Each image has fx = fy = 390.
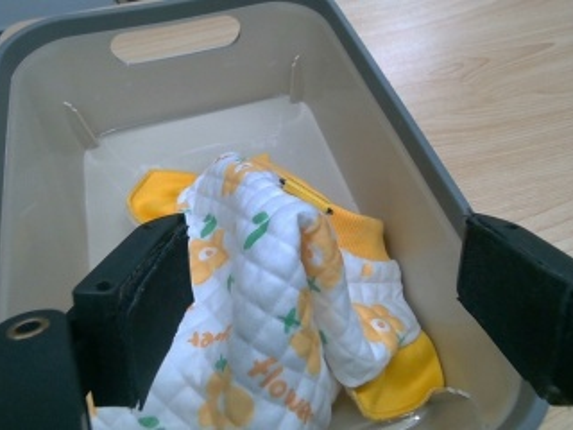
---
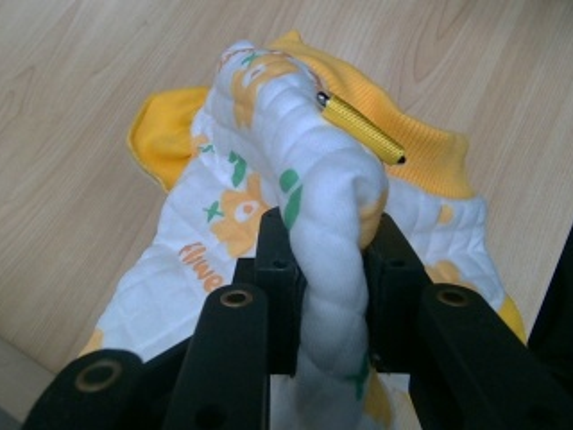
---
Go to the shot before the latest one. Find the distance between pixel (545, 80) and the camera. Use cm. 33.3 centimetres
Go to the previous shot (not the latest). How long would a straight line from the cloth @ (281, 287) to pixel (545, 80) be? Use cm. 33.5 centimetres
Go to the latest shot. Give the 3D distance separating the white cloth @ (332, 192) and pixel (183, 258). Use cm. 6.3 centimetres
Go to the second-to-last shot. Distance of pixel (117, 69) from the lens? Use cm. 25.2 centimetres
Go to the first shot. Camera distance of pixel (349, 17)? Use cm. 37.4 centimetres
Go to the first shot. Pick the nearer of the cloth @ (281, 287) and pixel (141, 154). The cloth @ (281, 287)
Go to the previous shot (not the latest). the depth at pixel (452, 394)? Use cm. 18.1 centimetres
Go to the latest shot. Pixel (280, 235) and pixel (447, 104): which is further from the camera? Pixel (447, 104)
